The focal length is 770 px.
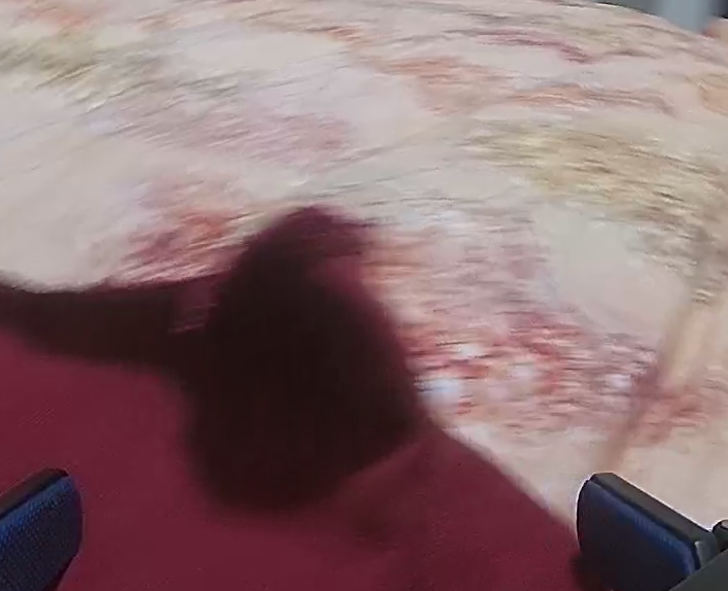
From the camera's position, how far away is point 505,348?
0.250 m

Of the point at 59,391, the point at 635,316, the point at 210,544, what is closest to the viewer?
the point at 210,544

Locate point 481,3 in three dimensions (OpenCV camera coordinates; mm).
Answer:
(193, -472, 1178)

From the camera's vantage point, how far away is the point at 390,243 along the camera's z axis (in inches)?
12.44

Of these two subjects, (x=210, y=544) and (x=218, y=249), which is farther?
(x=218, y=249)

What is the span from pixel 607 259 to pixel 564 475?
143mm

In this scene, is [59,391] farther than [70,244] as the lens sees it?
No

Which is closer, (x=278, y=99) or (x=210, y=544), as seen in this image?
(x=210, y=544)

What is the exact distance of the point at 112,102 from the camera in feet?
1.646

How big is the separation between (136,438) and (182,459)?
0.015m

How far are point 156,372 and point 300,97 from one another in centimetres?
37.0

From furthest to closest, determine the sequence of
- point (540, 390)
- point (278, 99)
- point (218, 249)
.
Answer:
point (278, 99), point (218, 249), point (540, 390)

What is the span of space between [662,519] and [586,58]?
814 millimetres

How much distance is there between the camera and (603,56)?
0.814 metres

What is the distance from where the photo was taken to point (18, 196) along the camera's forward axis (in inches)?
13.87

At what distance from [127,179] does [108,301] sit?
0.181 m

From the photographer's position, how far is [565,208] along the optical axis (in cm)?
35.8

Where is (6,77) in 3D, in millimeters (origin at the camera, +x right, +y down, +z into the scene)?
(-277, -171, 538)

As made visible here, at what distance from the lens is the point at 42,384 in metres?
0.191

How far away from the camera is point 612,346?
0.841ft

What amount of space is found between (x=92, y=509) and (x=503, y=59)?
0.671 meters

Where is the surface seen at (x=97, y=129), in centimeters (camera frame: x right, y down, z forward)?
(-16.5, -10.3, 45.0)

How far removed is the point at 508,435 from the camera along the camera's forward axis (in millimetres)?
209
